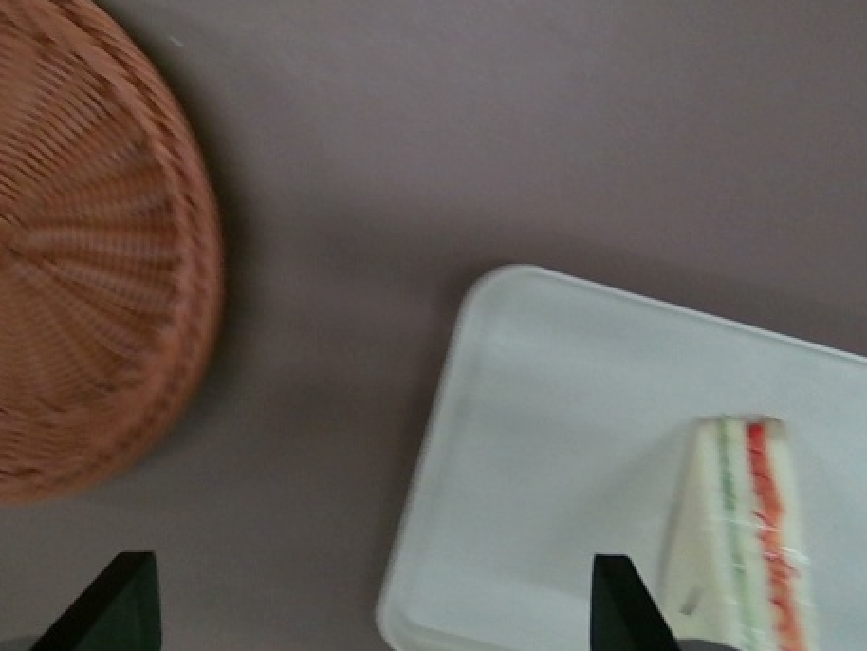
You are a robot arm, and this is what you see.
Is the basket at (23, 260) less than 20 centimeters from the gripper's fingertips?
nope
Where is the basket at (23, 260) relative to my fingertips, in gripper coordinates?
21.7 centimeters to the left / 4.7 centimeters up / 25.9 centimeters forward
